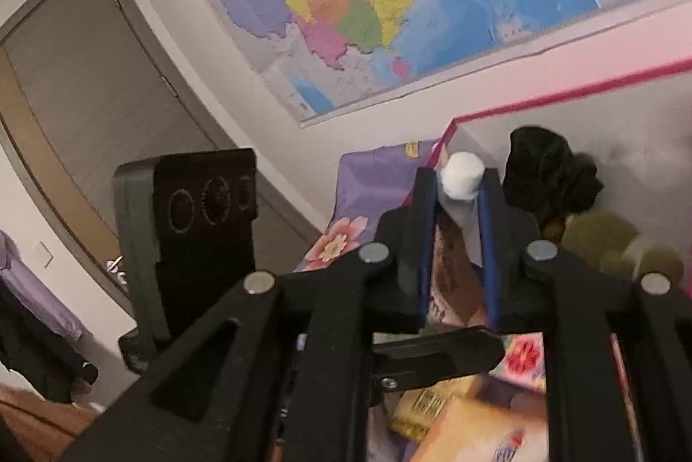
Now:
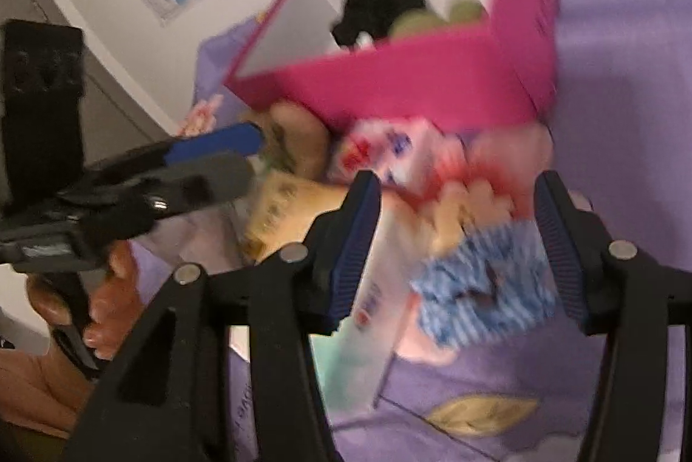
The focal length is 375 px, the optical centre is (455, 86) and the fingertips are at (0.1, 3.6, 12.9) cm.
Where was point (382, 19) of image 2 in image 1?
[554, 188]
